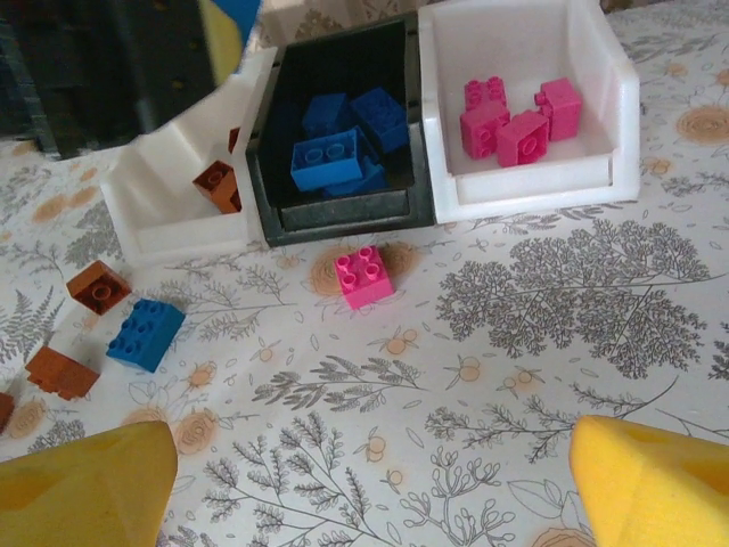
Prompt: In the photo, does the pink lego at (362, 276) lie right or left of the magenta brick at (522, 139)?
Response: left

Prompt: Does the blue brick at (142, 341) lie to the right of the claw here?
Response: No.

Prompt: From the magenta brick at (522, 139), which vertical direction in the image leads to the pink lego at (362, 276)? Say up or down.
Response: down

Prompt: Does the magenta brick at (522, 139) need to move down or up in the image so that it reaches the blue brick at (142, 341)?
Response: down

